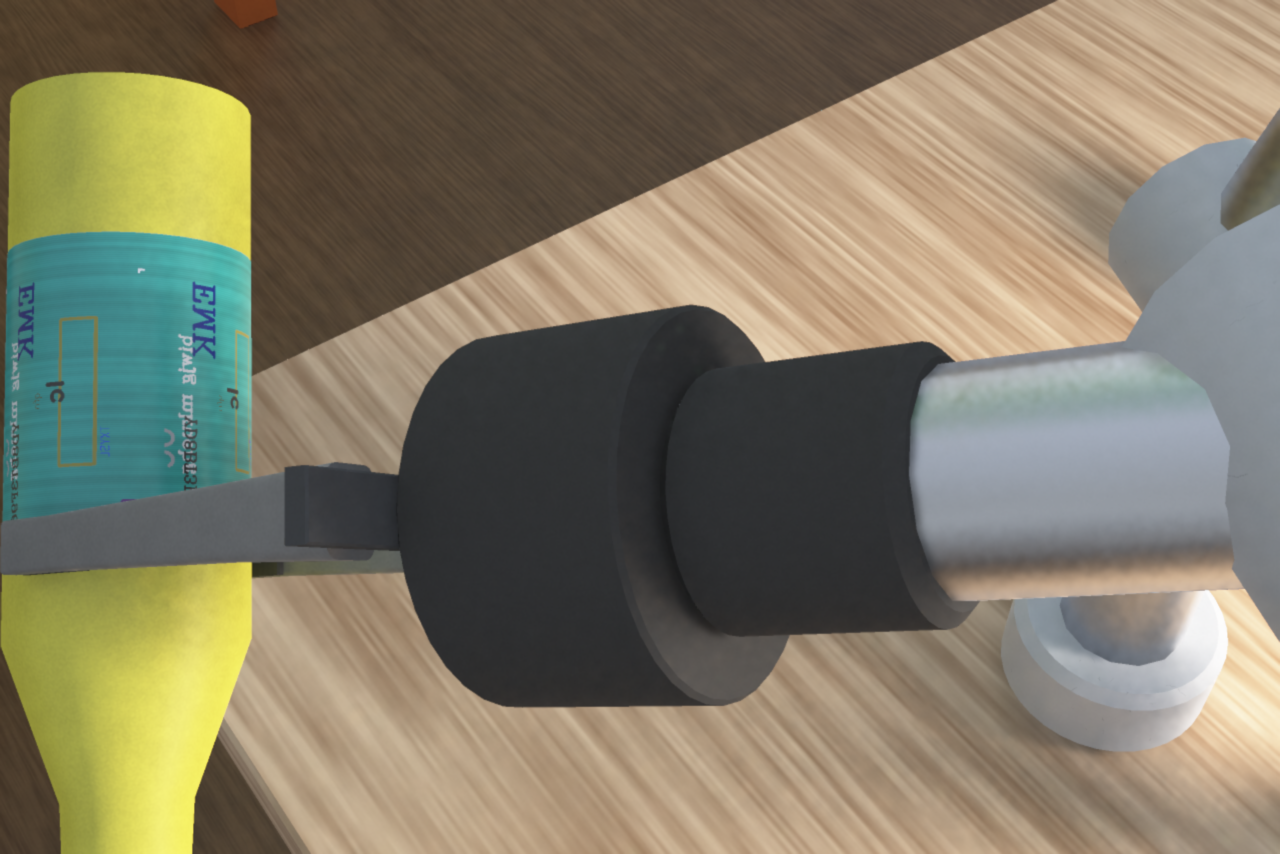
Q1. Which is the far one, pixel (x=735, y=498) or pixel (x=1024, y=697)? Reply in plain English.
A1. Pixel (x=1024, y=697) is the more distant one.

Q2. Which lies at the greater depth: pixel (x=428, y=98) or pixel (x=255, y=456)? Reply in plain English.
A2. Pixel (x=428, y=98) is further.

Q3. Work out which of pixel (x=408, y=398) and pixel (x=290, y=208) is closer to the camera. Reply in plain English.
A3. I'd say pixel (x=408, y=398).

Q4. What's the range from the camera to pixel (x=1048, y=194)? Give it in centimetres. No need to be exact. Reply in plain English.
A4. Roughly 78 cm from the viewpoint.

